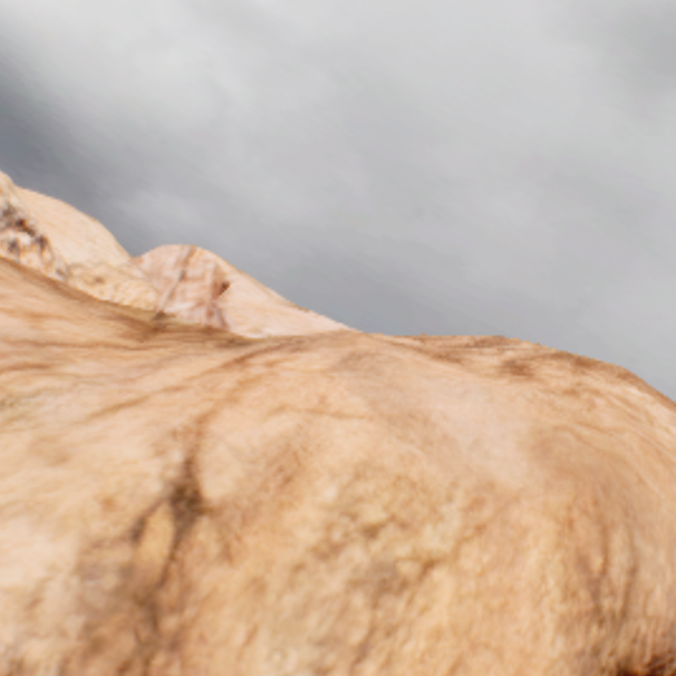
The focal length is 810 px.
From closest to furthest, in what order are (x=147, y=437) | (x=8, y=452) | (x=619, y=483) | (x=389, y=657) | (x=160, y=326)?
(x=389, y=657), (x=8, y=452), (x=147, y=437), (x=619, y=483), (x=160, y=326)

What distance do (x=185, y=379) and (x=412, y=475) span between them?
5.88 feet

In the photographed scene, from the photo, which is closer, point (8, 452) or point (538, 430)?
point (8, 452)

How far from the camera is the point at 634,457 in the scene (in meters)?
6.25

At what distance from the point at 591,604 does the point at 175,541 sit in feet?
8.58

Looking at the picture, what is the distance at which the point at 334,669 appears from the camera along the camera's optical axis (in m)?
4.24

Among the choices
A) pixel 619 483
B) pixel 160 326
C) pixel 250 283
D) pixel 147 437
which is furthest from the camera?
pixel 250 283

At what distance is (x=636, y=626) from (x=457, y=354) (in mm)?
2928

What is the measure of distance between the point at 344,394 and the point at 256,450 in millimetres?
941

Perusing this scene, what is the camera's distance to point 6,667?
12.2 ft

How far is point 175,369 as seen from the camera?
20.4 feet

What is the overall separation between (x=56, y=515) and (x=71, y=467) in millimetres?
390

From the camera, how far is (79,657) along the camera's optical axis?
385cm

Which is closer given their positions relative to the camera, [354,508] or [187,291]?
[354,508]

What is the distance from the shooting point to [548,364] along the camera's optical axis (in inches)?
292

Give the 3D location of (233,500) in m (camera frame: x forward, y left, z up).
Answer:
(4.62, 0.54, -0.86)

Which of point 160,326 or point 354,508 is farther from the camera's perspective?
point 160,326

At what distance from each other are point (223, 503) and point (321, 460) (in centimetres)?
68

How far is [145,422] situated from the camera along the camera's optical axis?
5183mm

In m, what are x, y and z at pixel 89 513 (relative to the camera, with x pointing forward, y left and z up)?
(4.36, 1.22, -0.85)

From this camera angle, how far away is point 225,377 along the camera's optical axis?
19.4 feet

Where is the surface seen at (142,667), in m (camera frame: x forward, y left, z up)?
(3.93, 0.84, -1.44)

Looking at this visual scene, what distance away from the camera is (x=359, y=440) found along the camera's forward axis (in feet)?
17.2
